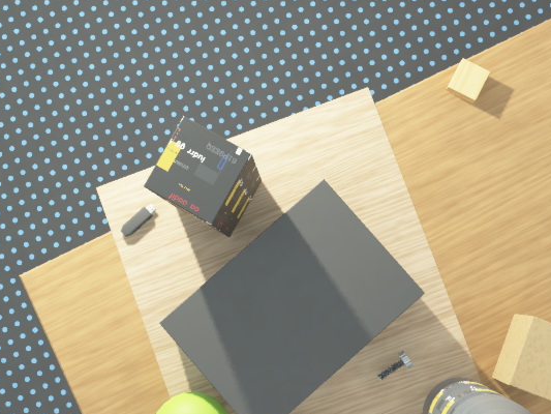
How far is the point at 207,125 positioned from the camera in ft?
5.753

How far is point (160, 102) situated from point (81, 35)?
0.673ft

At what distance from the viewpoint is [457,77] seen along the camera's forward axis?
0.949 meters

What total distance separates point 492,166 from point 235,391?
0.354 meters

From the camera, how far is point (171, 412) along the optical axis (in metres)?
0.880

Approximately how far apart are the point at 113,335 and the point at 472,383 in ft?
1.208

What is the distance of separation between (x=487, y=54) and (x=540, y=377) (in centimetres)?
34.0

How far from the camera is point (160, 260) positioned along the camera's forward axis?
95.7 cm

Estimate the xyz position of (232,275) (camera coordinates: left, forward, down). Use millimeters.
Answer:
(42, 882, 66)

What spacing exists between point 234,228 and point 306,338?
14.6cm

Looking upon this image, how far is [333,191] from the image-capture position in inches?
34.89

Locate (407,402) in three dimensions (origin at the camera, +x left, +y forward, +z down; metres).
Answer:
(-0.136, 0.936, 0.200)

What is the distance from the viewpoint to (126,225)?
37.51 inches

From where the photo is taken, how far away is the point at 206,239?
95.7 centimetres

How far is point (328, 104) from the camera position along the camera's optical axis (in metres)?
0.966

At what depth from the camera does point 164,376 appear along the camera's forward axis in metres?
0.946

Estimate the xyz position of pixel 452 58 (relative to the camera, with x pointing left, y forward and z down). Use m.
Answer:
(-0.339, 1.751, -0.284)
